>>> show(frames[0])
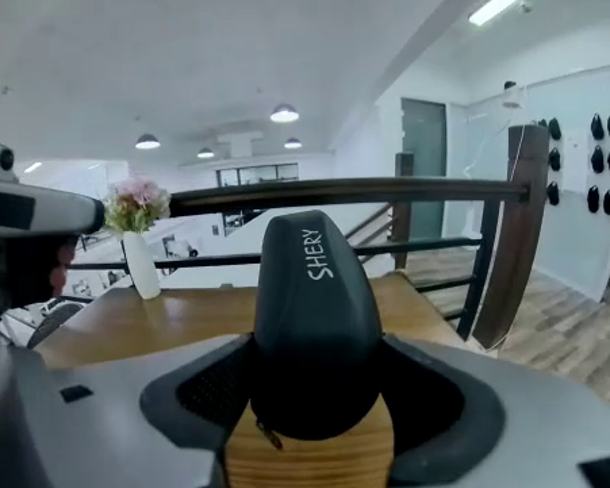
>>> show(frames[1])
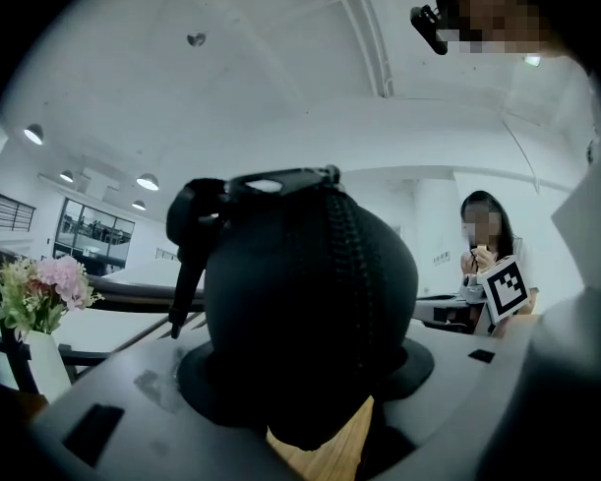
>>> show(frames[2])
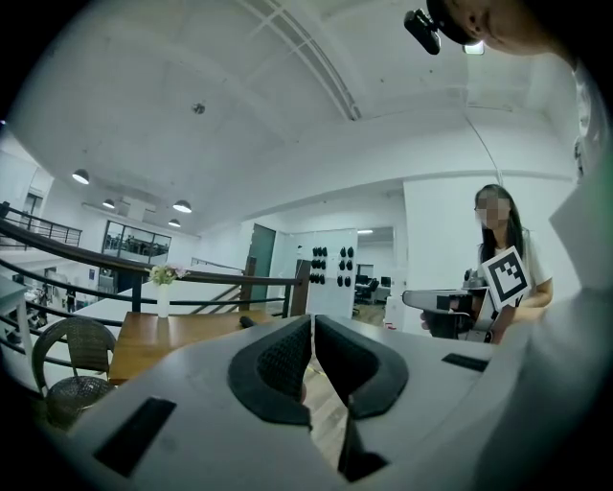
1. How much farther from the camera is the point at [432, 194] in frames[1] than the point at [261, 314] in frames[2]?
0.44m
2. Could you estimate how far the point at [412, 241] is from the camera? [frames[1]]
2.48m
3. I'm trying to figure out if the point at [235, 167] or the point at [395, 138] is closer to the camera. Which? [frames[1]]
the point at [395, 138]
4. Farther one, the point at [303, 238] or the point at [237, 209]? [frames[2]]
the point at [303, 238]
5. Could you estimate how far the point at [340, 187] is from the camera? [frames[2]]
1.69m
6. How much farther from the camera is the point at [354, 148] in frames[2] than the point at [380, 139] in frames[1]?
0.43m
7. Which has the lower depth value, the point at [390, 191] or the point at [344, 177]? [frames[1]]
the point at [344, 177]
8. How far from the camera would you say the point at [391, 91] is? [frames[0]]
2.49m
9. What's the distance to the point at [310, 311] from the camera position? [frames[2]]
3.76m
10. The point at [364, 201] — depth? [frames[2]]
3.52m
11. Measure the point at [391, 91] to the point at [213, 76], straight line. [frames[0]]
3.27m
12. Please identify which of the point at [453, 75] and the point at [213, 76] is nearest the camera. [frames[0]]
the point at [453, 75]
